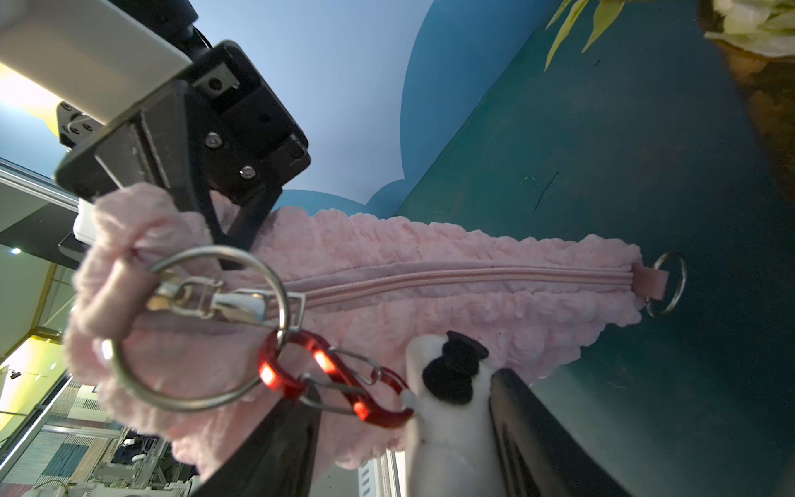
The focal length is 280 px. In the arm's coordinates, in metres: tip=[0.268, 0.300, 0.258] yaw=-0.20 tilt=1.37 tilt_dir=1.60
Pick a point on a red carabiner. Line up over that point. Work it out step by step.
Red carabiner: pixel (277, 378)
Where the gripper would land: (648, 477)
Gap right in the image ~ -0.006 m
Gap up in the image ~ -0.004 m
Image right, in the arm's axes = (cos(yaw), sin(yaw)) = (cos(-0.20), sin(-0.20)) = (0.980, -0.199)
Image up, in the arm's axes = (-sin(yaw), cos(yaw)) = (0.199, 0.980)
Move = gap right * image right + gap up * image up = -0.006 * (0.980, -0.199) + (-0.004) * (0.199, 0.980) = (-0.007, -0.003) m
New position = tip + move = (0.268, 0.300) + (-0.007, -0.003) = (0.261, 0.297) m
Distance to move = sqrt((-0.007)**2 + (-0.003)**2) = 0.008 m
Lined up before moving (within 0.02 m)? 0.008 < 0.02, so yes
